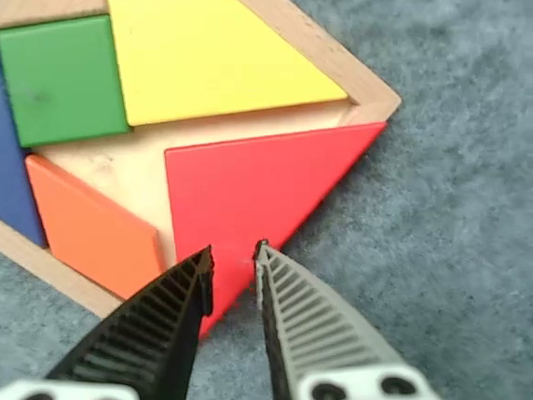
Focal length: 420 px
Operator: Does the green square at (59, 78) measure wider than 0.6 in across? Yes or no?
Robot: yes
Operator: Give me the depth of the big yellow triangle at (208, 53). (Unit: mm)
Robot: approx. 125 mm
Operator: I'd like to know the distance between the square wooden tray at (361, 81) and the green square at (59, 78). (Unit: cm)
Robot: approx. 9.1 cm
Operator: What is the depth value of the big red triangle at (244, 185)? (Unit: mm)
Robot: approx. 131 mm
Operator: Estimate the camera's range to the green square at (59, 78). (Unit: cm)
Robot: approx. 12.7 cm
